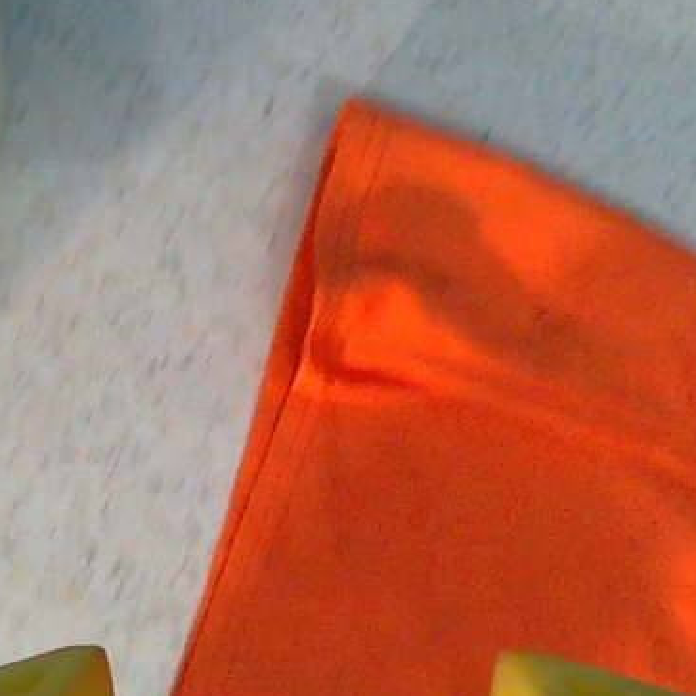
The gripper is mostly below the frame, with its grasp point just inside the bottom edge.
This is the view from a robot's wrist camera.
quick check: the orange cloth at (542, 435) left or right of the tool tip Answer: Right.
What is the forward (approach-axis) distance from the jaw tips to the orange cloth (centimeters)? Answer: Approx. 20.1 cm.
